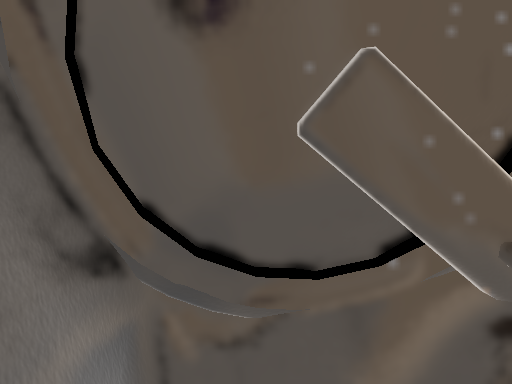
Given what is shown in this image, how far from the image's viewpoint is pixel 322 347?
41 millimetres

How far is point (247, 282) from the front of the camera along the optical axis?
47 millimetres

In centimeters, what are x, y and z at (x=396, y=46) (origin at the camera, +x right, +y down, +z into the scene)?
(1.5, -1.5, 3.3)

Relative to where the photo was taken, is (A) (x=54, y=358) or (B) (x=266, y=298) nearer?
(A) (x=54, y=358)

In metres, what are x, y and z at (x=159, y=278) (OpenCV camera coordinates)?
(-0.012, 0.011, 0.040)

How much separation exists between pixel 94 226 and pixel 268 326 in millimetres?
27

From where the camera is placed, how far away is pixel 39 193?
0.094 ft

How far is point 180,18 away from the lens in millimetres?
30

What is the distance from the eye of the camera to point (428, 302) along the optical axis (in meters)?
0.042

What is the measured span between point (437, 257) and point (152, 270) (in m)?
0.041

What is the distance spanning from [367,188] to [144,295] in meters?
0.031

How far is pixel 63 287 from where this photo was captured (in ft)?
0.090

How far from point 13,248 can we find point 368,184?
0.034 meters

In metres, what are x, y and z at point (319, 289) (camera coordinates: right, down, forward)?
(0.010, 0.015, 0.047)

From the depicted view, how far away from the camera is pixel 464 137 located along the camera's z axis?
0.109 ft

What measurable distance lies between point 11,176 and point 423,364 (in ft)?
0.152

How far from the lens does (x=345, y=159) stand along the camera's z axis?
3.5 centimetres

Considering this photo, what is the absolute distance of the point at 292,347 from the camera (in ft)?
0.136
